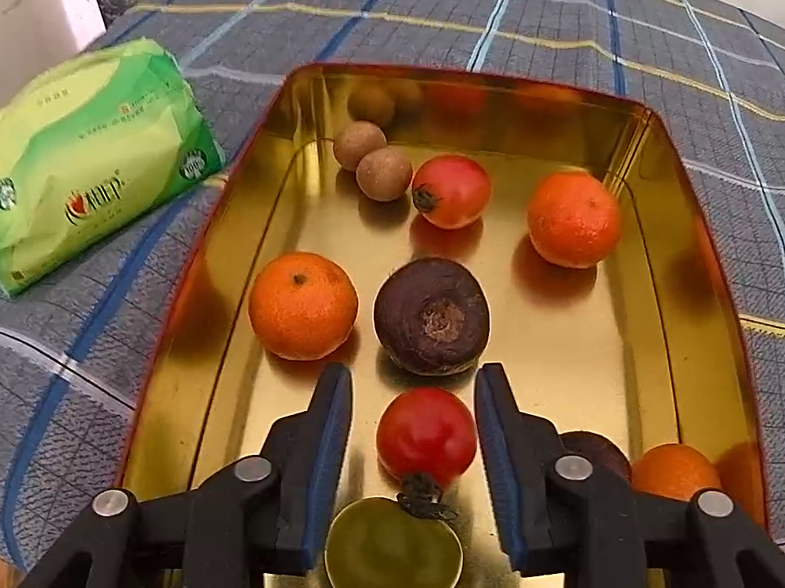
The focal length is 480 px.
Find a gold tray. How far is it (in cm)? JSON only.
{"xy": [628, 349], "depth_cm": 18.0}
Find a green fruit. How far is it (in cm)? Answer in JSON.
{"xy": [393, 564], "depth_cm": 10.4}
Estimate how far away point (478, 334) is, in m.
0.162
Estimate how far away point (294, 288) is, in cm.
15.6
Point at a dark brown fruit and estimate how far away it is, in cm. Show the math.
Location: (432, 324)
Opposite edges: (374, 316), (488, 316)
Span in the image = 488 - 374 = 114 px
True span: about 3.9 cm
Depth = focal length * true span / span in the image = 480 * 3.9 / 114 = 16.4 cm
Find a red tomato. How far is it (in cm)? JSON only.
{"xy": [424, 427], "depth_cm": 13.3}
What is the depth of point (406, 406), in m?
0.138
